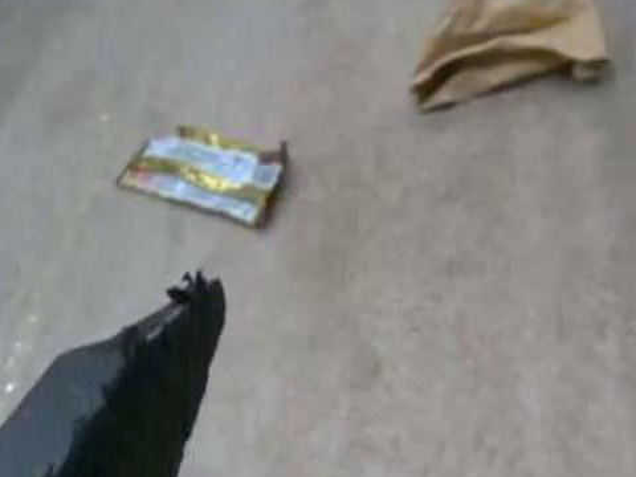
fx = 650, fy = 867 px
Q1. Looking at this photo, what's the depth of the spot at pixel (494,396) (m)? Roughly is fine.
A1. Its depth is about 0.42 m.

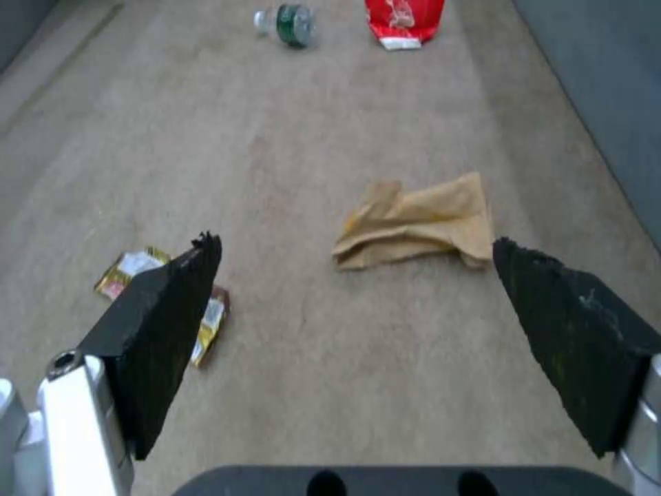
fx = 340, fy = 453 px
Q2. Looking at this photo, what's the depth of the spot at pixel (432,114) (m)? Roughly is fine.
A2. Its depth is about 0.55 m.

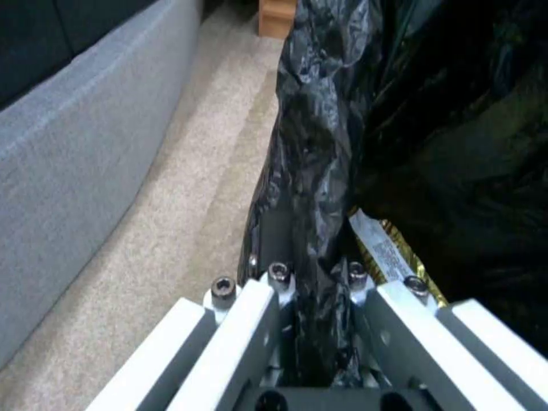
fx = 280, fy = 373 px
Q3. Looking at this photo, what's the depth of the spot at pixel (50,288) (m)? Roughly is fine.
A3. Its depth is about 0.34 m.

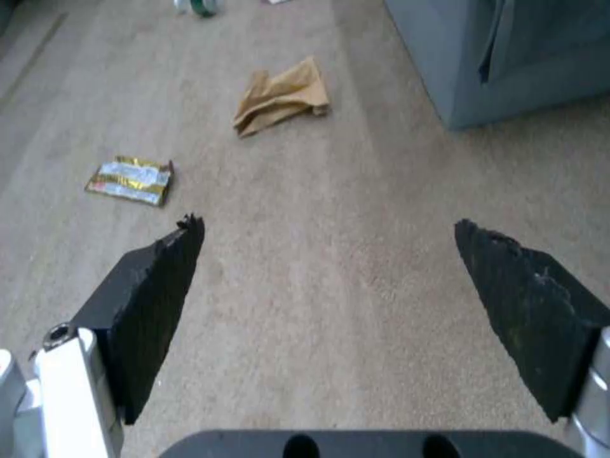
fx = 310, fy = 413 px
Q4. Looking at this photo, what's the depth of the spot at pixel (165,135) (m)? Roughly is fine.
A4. Its depth is about 0.65 m.

